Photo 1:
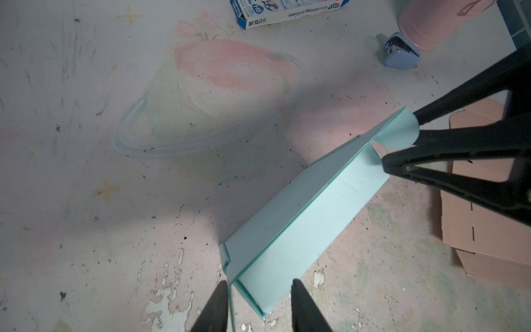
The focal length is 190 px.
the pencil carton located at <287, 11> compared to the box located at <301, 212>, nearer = box
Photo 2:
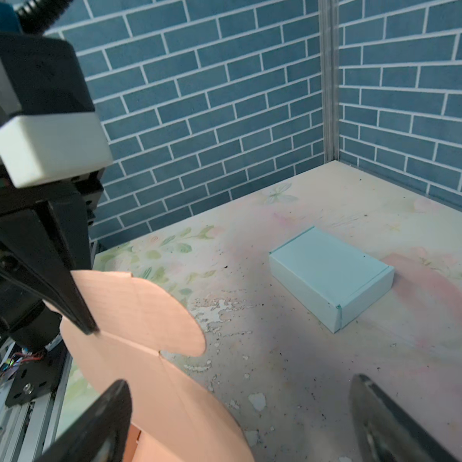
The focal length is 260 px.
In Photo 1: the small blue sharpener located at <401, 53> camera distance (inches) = 12
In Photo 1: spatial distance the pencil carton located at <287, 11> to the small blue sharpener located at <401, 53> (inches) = 8
